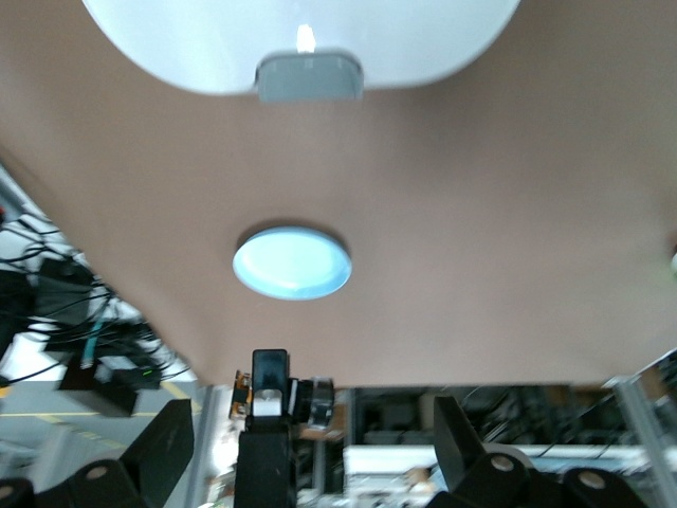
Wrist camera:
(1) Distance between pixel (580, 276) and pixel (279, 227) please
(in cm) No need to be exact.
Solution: Just about 52 cm.
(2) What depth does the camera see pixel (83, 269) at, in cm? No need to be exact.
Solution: 71 cm or so.
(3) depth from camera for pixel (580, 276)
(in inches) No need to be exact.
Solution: It's 28 in away.
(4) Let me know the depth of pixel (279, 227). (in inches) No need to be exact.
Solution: Approximately 24 in.
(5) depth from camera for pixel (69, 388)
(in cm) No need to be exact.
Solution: 88 cm, roughly.
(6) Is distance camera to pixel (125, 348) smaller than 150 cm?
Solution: yep
